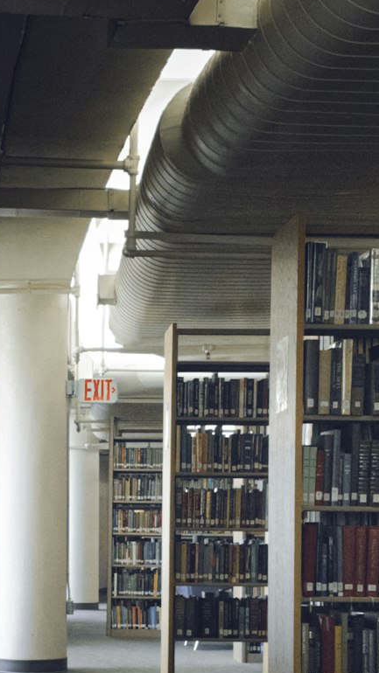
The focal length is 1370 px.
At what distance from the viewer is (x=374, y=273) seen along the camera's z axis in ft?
19.4

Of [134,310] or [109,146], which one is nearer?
[109,146]

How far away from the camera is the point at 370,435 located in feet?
20.3

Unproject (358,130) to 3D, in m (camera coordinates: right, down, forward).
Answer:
(0.65, -0.79, 5.38)

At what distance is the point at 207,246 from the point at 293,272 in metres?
1.96

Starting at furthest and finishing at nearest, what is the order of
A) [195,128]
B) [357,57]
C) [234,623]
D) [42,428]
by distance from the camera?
1. [42,428]
2. [234,623]
3. [195,128]
4. [357,57]

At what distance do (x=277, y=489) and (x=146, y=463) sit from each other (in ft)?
32.9

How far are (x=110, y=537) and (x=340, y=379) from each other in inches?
368

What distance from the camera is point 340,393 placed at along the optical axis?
19.6 ft

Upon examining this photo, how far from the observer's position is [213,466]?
359 inches

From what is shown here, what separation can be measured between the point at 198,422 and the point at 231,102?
162 inches

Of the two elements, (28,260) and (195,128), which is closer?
(195,128)

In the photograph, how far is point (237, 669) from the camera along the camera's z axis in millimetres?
11574

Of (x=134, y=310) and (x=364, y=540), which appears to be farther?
(x=134, y=310)

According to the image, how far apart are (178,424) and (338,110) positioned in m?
4.18

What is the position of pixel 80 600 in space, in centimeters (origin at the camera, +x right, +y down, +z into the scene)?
(-163, 392, 2008)

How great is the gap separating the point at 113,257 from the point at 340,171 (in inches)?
295

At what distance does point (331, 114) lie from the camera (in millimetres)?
5145

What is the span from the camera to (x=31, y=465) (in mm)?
10807

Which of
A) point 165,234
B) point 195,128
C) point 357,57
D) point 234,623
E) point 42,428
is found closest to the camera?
point 357,57

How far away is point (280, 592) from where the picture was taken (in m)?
6.05

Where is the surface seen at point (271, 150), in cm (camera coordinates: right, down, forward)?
(33, -74, 563)

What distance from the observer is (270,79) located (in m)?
4.76
